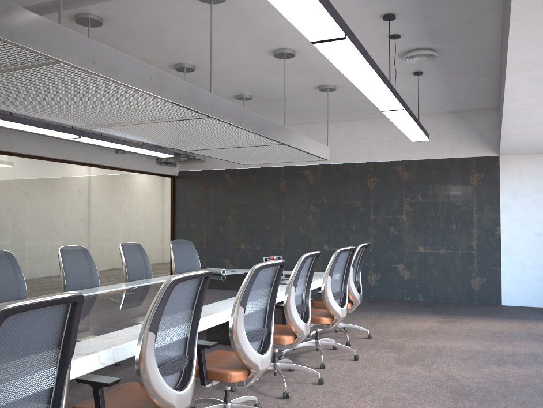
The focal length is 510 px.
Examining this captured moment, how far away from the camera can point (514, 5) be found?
267 centimetres

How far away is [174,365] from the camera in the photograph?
2.64 m

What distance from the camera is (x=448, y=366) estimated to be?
16.3ft

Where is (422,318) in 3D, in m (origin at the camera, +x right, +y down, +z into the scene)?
(2.20, 1.67, 7.42)

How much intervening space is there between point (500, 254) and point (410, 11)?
5390 mm

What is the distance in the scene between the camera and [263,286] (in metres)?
3.46

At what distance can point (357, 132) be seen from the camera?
9701 millimetres

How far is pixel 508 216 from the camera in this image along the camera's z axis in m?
8.60

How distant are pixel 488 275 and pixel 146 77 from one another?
7.23 m

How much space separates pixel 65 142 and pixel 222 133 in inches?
167

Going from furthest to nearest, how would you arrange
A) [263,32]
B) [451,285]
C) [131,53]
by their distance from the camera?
[451,285], [131,53], [263,32]

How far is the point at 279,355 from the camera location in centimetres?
540

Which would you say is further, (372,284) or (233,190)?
(233,190)

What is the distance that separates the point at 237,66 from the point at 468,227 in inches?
198

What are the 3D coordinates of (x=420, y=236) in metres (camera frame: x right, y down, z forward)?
(2.69, 0.59, 9.17)

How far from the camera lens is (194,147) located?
6.17m

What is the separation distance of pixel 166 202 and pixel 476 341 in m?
7.13

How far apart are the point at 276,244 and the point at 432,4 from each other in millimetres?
6425

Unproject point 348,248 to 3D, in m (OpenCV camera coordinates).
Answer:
(0.77, 0.44, 5.07)

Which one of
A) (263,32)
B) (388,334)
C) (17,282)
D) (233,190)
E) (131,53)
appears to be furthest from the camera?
(233,190)

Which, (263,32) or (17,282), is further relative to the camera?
(263,32)

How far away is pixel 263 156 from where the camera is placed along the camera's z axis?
7.04 metres

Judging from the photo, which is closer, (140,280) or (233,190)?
(140,280)
